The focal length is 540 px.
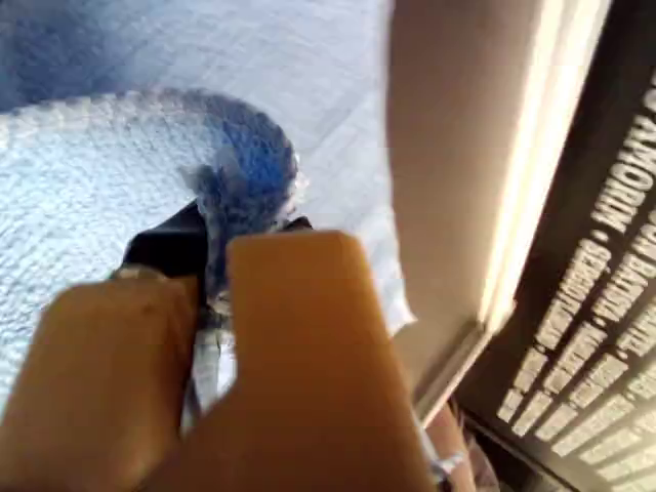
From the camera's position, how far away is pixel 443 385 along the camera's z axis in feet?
2.256
